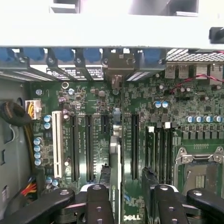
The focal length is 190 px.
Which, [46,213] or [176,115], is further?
[176,115]

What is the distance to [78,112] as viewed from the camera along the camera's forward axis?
0.826 ft

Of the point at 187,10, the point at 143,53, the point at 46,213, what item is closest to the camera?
the point at 46,213

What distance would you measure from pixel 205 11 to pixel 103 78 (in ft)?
0.605

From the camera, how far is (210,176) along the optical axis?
26.2 centimetres

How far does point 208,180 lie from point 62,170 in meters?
0.206

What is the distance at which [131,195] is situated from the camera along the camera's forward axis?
26.2 cm

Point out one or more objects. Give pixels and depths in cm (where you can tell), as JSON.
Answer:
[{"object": "motherboard", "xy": [157, 127], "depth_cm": 23.7}, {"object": "gpu", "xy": [115, 155]}]

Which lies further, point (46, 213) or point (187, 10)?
point (187, 10)

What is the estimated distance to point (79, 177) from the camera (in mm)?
256

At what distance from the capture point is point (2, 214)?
0.189 metres

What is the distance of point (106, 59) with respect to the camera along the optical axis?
13.7cm

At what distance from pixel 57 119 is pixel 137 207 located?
0.166 m

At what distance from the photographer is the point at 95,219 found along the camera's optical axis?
2.94 inches

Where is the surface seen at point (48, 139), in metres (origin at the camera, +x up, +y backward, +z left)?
(-0.036, -0.250, 0.083)

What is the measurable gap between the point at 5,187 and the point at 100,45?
0.602ft

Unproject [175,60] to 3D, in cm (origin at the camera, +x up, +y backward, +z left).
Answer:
(5.9, -21.4, -7.3)

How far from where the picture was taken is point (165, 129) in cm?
25.3
